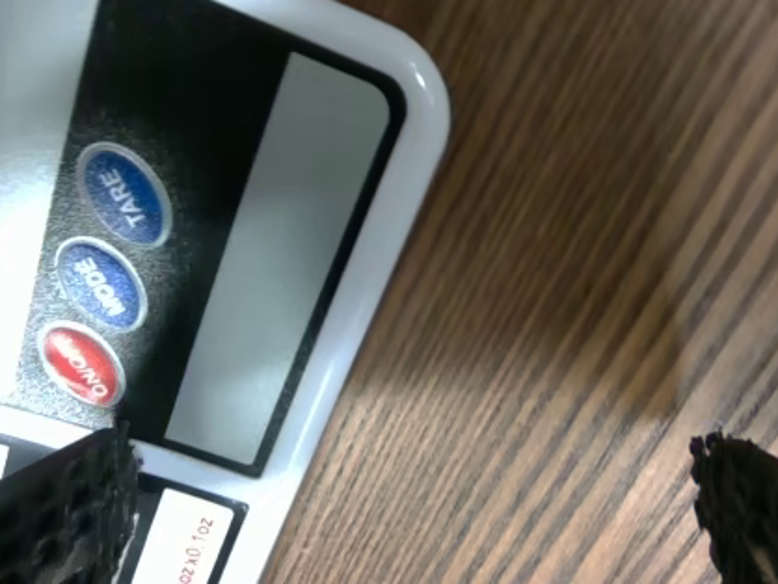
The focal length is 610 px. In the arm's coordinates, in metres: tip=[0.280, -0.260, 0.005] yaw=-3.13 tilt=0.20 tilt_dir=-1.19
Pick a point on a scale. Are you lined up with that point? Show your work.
Scale: pixel (142, 129)
Where the gripper would land: (433, 414)
Offset right in the picture ≈ -0.037 m
Offset up in the picture ≈ 0.052 m
Picture right, in the arm's axes = (cos(yaw), sin(yaw)) = (cos(-3.13), sin(-3.13)) = (-1.000, -0.012)
Picture up, in the arm's axes = (-sin(yaw), cos(yaw)) = (0.012, -1.000)
Move = offset right * picture right + offset up * picture up = -0.037 * (-1.000, -0.012) + 0.052 * (0.012, -1.000) = (0.038, -0.052) m
New position = tip + move = (0.280, -0.260) + (0.038, -0.052) = (0.318, -0.312) m
Length of the move = sqrt(0.038^2 + (-0.052)^2) = 0.064 m
Lined up (within 0.02 m)? 0.064 >= 0.02, so no
